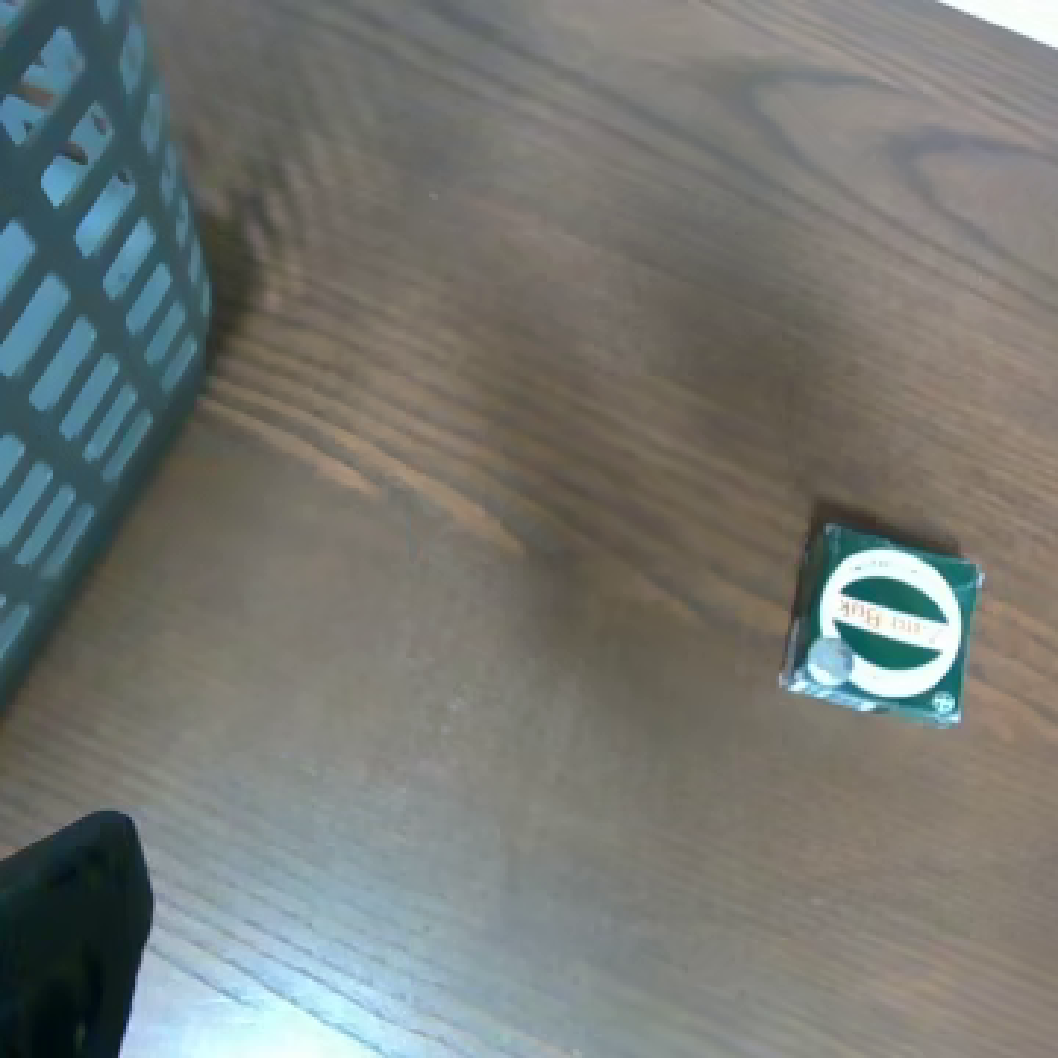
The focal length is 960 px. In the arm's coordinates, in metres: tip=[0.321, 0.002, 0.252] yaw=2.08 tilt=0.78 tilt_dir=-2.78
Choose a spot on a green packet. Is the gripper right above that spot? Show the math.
Green packet: pixel (883, 592)
Going straight down, the gripper lands at: (492, 847)
Offset right in the picture ≈ 0.141 m
Offset up in the picture ≈ 0.093 m
Picture right, in the arm's axes = (cos(yaw), sin(yaw)) = (cos(2.08), sin(2.08)) = (-0.487, 0.873)
Picture up, in the arm's axes = (-sin(yaw), cos(yaw)) = (-0.873, -0.487)
Move = offset right · picture right + offset up · picture up = 0.141 · (-0.487, 0.873) + 0.093 · (-0.873, -0.487) = (-0.150, 0.078) m
Target = tip + move = (0.321, 0.002) + (-0.150, 0.078) = (0.171, 0.080) m
Length of the move = √((-0.150)² + 0.078²) = 0.169 m
Lined up (within 0.02 m)? 0.169 ≥ 0.02, so no
